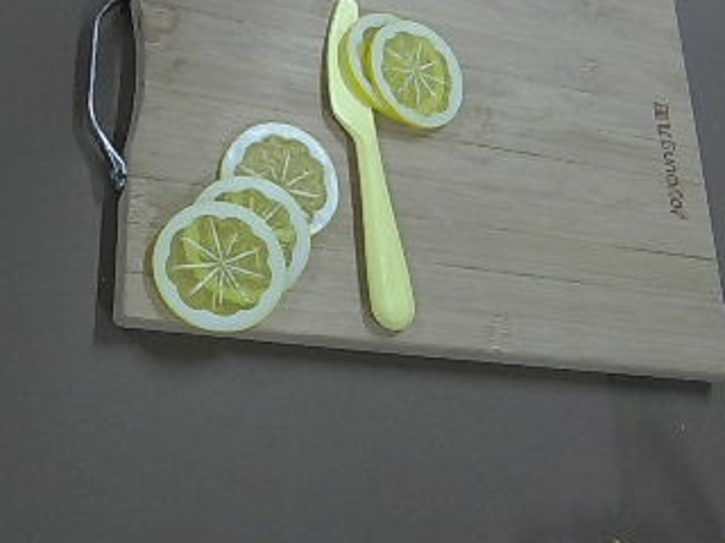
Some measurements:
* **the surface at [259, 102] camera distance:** 493 millimeters
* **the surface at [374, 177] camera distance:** 503 millimeters
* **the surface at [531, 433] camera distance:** 530 millimeters
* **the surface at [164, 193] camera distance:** 459 millimeters
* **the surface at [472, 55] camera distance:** 560 millimeters
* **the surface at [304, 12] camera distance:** 521 millimeters
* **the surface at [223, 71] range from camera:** 489 millimeters
